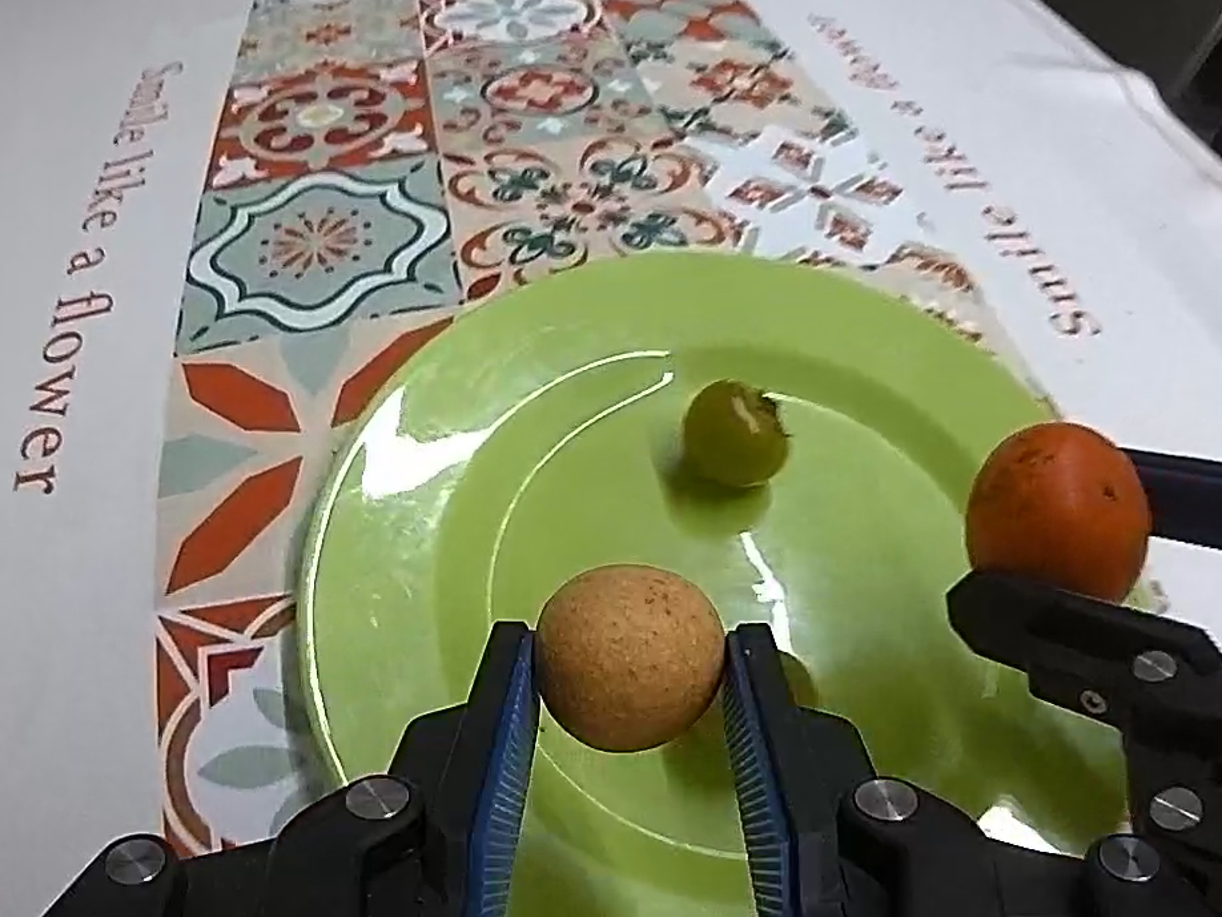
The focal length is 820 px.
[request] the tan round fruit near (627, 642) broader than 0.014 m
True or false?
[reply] true
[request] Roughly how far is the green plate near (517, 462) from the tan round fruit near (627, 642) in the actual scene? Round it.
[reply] 0.11 m
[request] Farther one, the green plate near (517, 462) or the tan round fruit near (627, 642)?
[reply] the green plate
